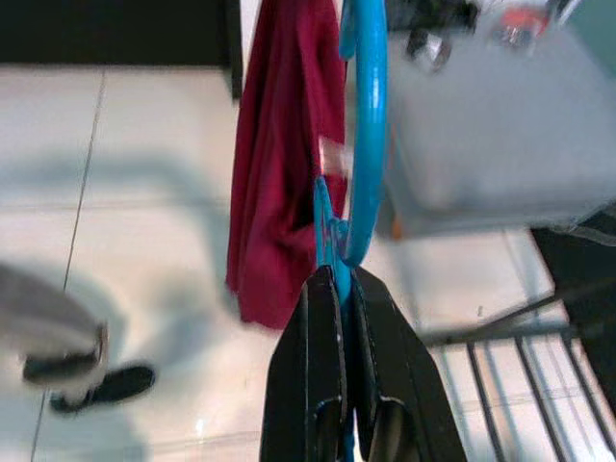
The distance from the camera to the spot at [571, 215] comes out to 35.9 inches.
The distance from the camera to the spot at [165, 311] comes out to 35.1 inches.
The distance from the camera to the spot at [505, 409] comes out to 34.3 inches.
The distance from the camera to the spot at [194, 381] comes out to 32.4 inches.
